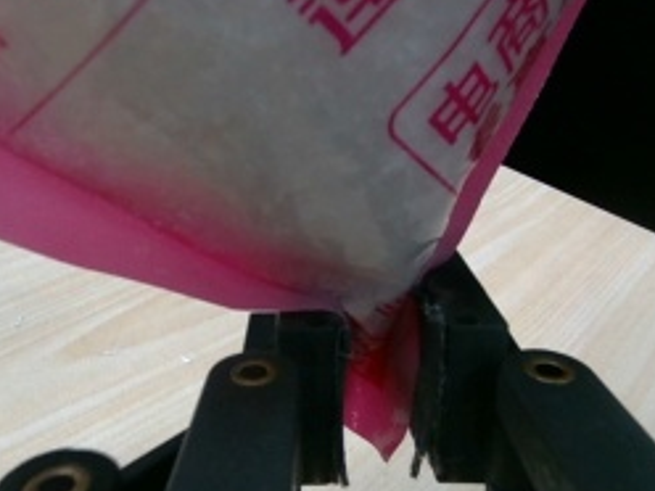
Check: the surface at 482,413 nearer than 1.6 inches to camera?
no
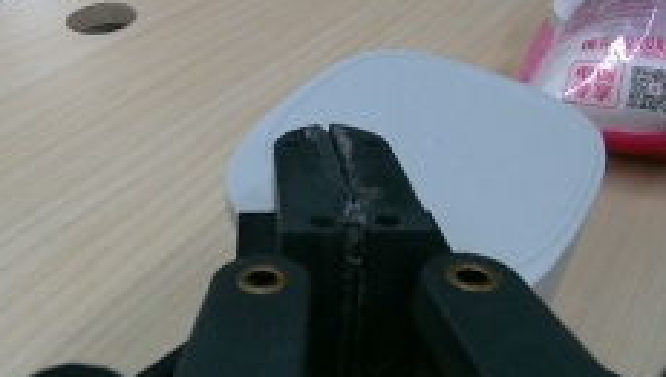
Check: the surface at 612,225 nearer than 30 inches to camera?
yes
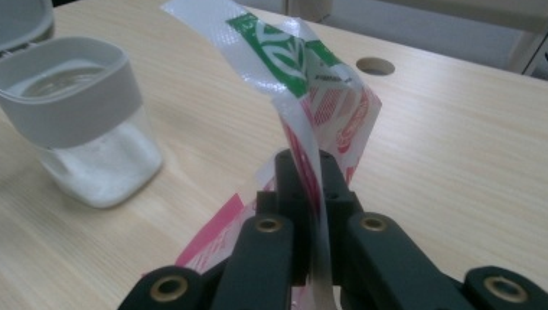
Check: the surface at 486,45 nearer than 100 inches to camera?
yes
